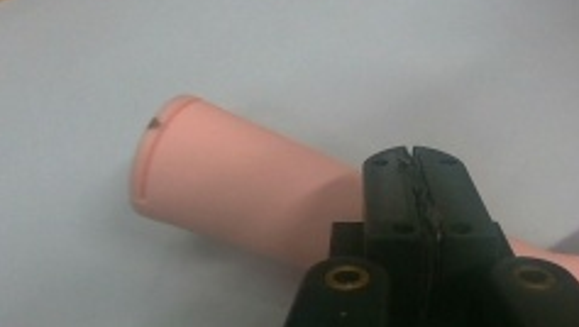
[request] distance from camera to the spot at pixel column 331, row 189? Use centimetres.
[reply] Approx. 11.0 centimetres.
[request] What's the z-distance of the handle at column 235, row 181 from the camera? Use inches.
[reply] Approx. 4.6 inches.
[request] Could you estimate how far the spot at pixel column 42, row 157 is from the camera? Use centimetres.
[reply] Approx. 16.4 centimetres.
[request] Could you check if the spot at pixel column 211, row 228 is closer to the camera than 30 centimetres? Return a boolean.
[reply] True
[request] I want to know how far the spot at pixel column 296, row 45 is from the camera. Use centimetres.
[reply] Approx. 17.4 centimetres.
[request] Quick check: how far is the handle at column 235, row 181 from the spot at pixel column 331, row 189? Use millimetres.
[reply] Approx. 21 millimetres.
